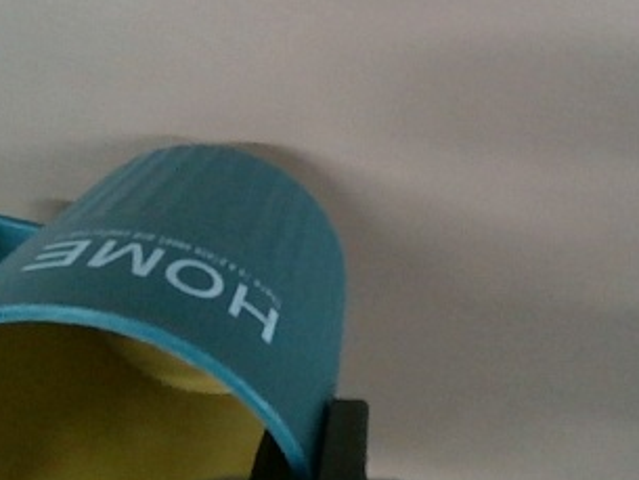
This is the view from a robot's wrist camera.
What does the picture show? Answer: A blue mug with a yellow inside and the word HOME on it lies on a plain pale surface, with a dark gripper finger at its rim.
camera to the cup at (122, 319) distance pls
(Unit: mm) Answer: 125
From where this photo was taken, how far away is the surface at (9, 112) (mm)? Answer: 230
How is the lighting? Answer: Dim, with soft shadows
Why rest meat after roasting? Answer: Resting helps the meat keep its juices when it is cut.
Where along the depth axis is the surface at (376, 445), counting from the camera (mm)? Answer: 261
